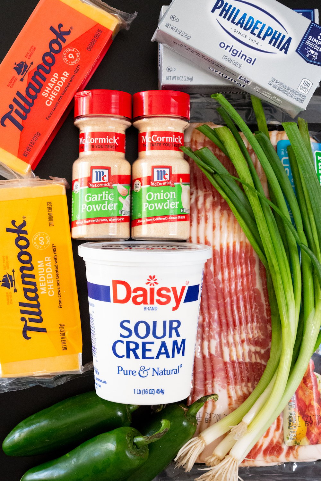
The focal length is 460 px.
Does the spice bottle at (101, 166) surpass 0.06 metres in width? No
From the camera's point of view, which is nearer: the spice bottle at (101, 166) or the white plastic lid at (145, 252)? The white plastic lid
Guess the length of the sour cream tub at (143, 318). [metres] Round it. 0.11 metres
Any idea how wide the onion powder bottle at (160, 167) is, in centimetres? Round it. 4 centimetres
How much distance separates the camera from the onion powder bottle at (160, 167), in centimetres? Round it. 34 centimetres
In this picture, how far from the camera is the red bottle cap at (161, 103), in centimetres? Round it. 34 centimetres
